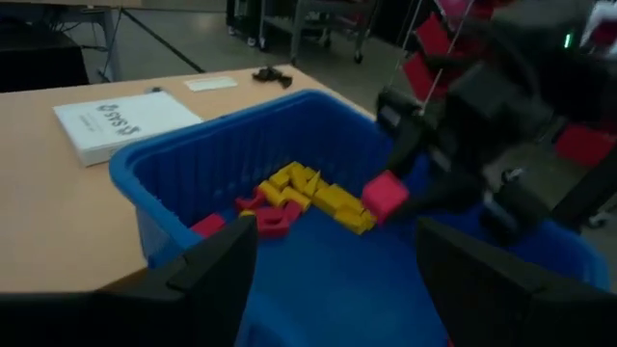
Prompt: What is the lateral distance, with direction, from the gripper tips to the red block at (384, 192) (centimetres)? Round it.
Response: 6 right

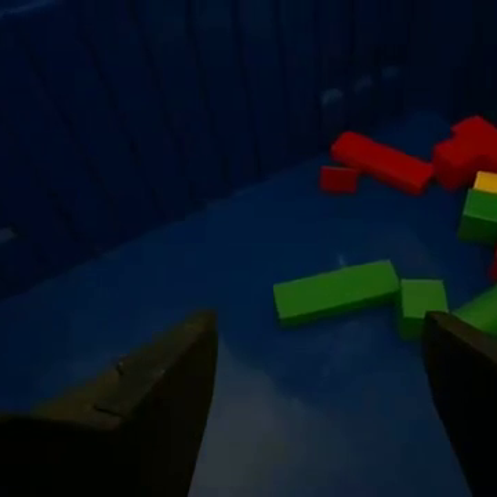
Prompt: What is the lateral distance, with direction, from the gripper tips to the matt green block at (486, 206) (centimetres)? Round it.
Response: 15 right

